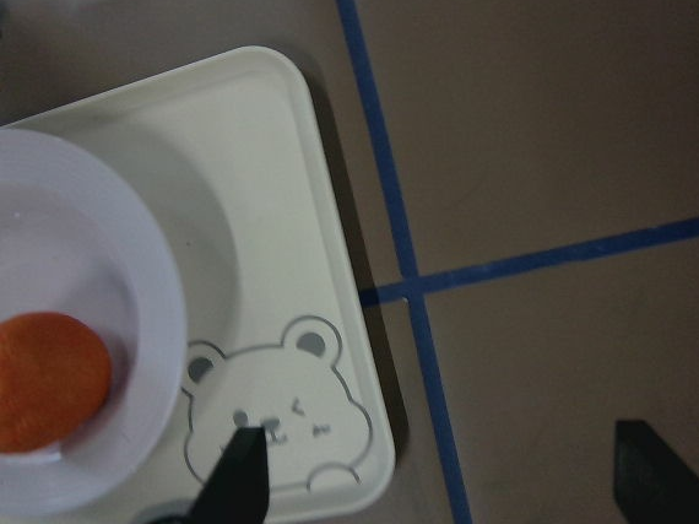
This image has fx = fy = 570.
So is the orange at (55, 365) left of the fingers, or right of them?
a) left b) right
a
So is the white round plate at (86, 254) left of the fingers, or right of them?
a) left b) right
a
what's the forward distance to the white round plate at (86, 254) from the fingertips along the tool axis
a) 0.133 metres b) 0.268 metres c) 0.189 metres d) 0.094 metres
c
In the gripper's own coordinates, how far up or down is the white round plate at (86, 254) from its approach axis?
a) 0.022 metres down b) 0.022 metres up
b
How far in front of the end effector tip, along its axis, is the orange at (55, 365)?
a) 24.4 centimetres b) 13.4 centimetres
b
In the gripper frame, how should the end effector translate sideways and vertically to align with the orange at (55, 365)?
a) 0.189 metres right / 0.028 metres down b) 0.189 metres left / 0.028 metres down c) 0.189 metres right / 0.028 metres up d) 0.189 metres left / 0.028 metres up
b
